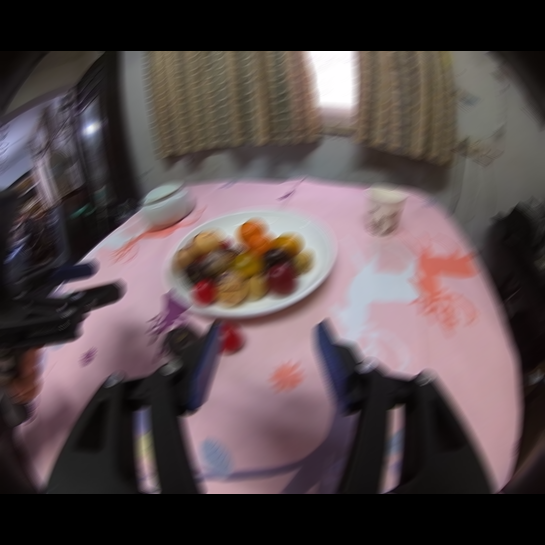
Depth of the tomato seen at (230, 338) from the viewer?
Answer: 21.3cm
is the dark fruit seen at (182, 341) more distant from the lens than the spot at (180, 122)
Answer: no
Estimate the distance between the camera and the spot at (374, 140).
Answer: 65.1cm
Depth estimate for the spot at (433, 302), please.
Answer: 21.8cm
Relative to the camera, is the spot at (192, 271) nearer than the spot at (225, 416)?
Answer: no
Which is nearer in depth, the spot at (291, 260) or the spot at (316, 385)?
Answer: the spot at (316, 385)
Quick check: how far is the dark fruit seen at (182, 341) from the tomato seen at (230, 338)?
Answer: 5.6cm
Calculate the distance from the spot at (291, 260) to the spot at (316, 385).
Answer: 15.6cm
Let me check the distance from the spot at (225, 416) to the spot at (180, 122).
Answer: 120.1cm
